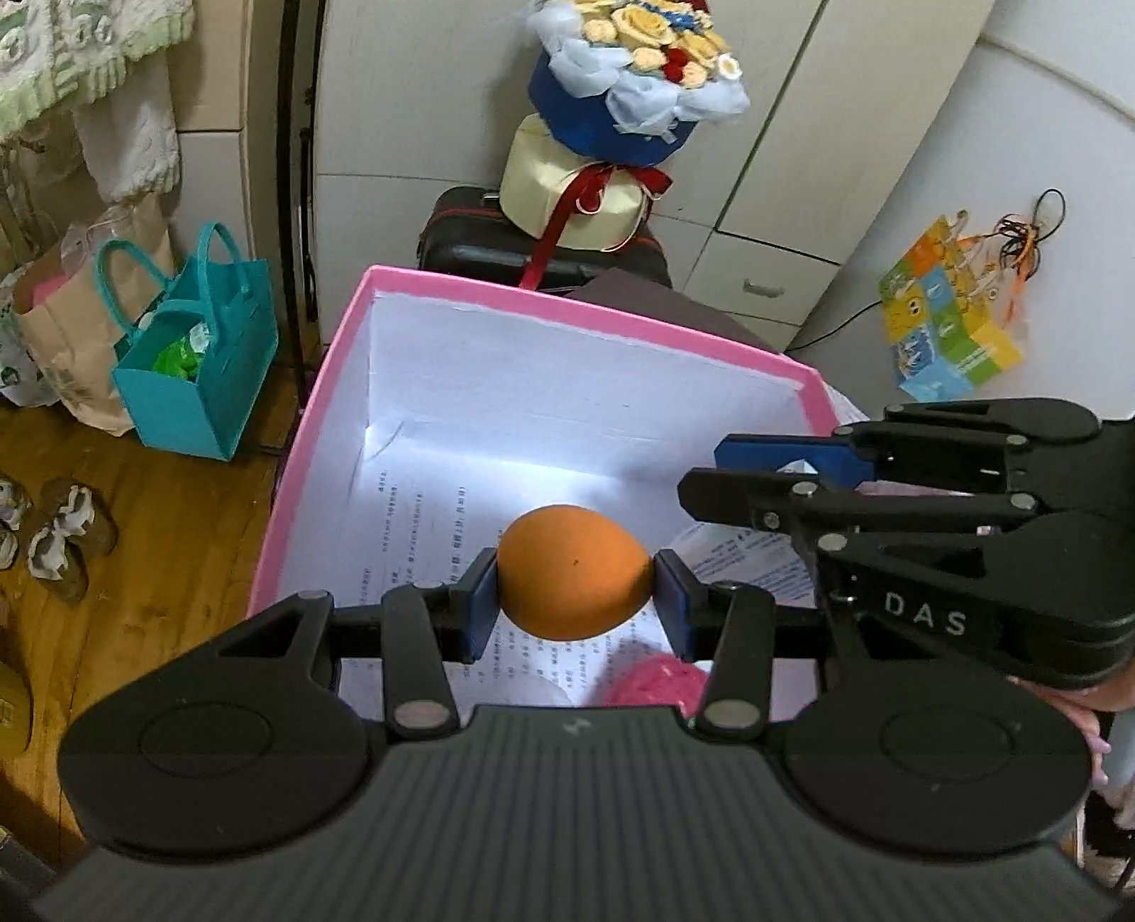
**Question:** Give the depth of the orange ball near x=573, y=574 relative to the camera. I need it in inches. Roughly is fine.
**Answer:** 5in

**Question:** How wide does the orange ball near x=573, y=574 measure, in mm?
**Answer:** 41mm

